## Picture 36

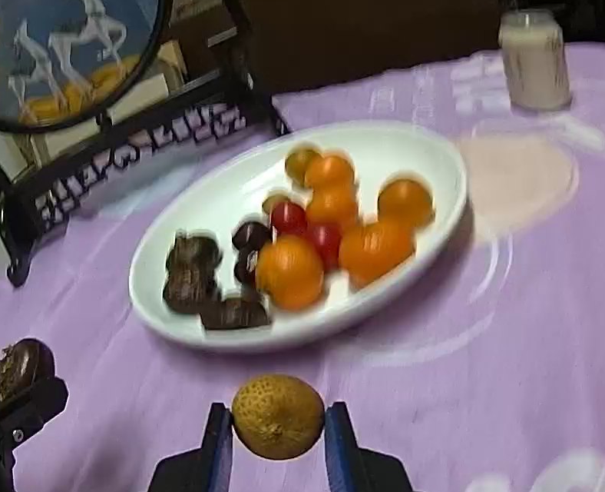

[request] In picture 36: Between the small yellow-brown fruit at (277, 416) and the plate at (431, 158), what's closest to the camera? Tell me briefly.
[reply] The small yellow-brown fruit is closest.
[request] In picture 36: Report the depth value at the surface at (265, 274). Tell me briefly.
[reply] The surface at (265, 274) sits about 27.6 centimeters away.
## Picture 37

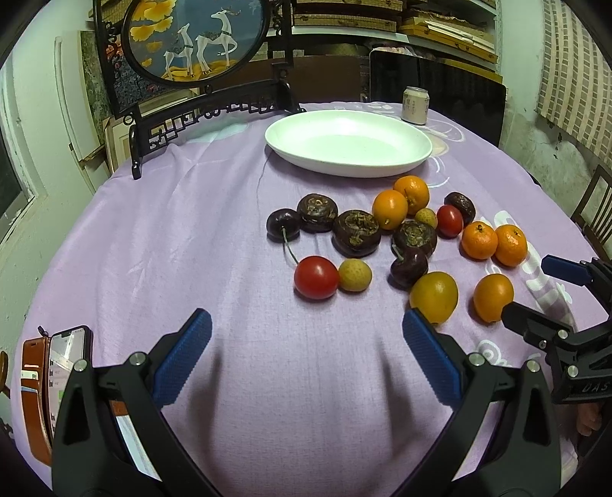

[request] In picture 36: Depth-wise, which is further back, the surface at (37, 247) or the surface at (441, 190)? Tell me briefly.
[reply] I'd go with the surface at (37, 247).
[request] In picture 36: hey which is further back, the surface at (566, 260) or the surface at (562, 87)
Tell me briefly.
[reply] Looks like the surface at (562, 87).
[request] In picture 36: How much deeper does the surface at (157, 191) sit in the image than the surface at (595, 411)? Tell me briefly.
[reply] Around 39.3 centimeters deeper.
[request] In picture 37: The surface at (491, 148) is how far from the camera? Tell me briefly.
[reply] 37.2 centimeters, roughly.
